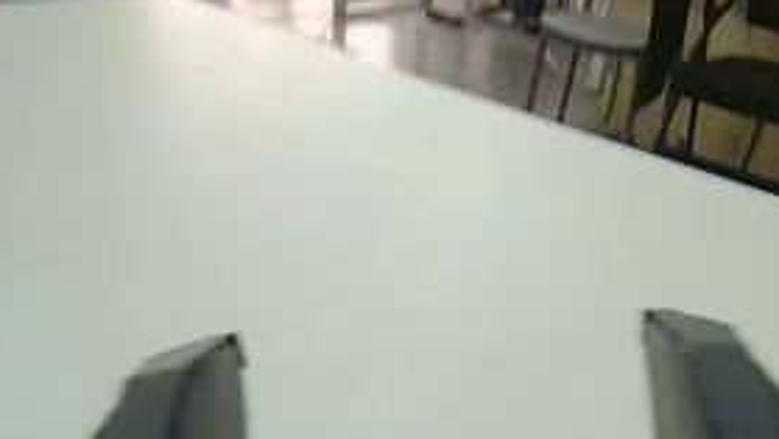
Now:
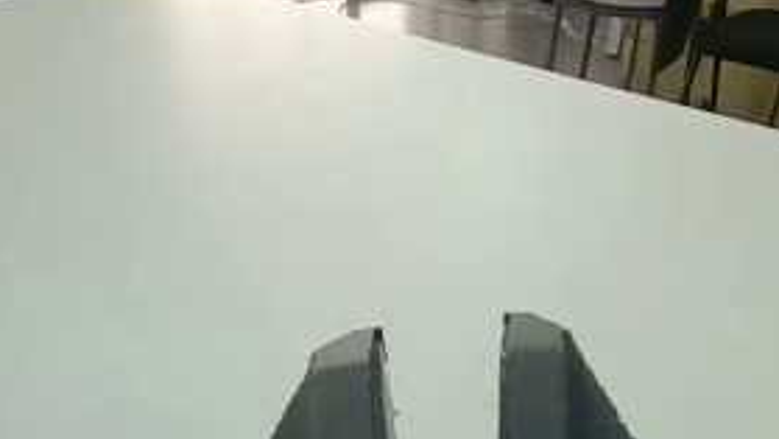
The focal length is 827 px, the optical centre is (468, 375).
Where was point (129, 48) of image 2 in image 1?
[105, 66]
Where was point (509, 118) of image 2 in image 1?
[486, 161]
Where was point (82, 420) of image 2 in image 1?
out of view
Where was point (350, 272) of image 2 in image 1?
[315, 317]
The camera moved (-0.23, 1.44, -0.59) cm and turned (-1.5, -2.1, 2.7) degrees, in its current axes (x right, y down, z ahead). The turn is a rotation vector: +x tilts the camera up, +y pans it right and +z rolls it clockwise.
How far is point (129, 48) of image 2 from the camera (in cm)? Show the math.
Same point in image 1: (105, 66)
Lens distortion: small
Without the rotation = (105, 66) rotated by (1.5, 2.1, -2.7) degrees = (123, 63)
Shift in y = 63 - 48 = 15 px
Pixels from centre = 63 - 375 = -312 px
Depth = (focal length * move down - pixels from centre * move ahead) / shift = (827 * 1.44 - (-312) * (-0.59)) / 15 = (1190.88 - 184.08) / 15 = 1006.8 / 15 = 67.1 cm
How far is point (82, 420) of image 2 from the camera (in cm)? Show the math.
Same point in image 1: out of view, so can't triangulate
Estimated depth ≈ 28.4 cm
